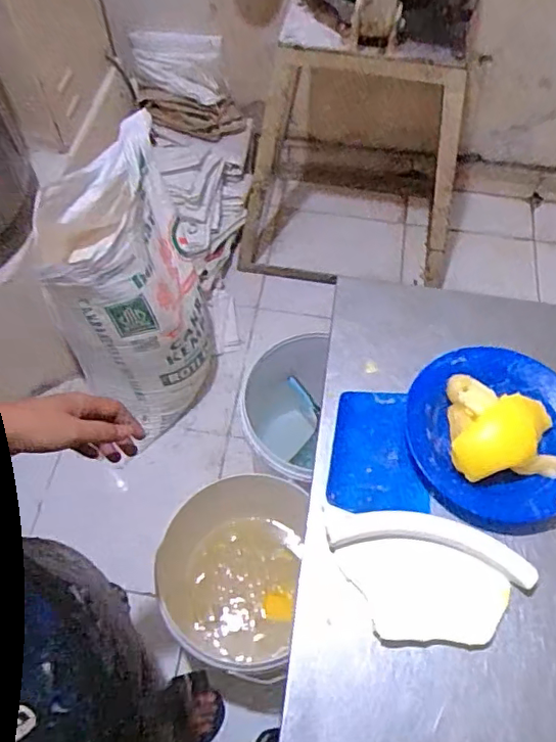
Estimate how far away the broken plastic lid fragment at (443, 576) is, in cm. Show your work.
Endpoints: (332, 560), (538, 576)
True size ≈ 16.6 cm
Apparent size = √((538 − 332)² + (576 − 560)²) = 207 px
Focal length ≈ 580 px
Depth = focal length × true size / apparent size = 580 × 16.6 / 207 = 46.5 cm
